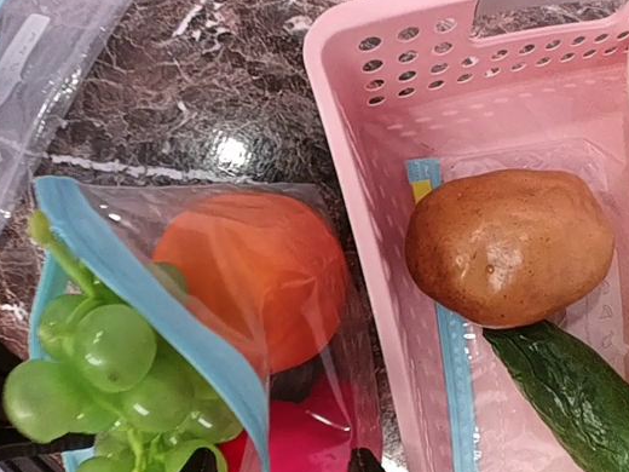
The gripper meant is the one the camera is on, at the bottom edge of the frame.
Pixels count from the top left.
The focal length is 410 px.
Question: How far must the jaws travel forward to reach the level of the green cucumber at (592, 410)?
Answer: About 32 mm along the axis.

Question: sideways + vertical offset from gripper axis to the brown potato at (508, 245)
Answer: Aligning the claw with the brown potato at (508, 245) in the gripper's own frame takes 77 mm to the right and 36 mm up.

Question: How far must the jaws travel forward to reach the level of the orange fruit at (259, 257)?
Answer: About 52 mm along the axis.

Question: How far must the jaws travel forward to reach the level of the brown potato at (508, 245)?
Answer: About 55 mm along the axis.

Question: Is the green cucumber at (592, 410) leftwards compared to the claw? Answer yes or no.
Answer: No

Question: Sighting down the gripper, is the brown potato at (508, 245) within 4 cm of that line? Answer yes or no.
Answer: No

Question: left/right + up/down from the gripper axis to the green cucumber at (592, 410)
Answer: It's 133 mm to the right and 31 mm down in the gripper's frame.

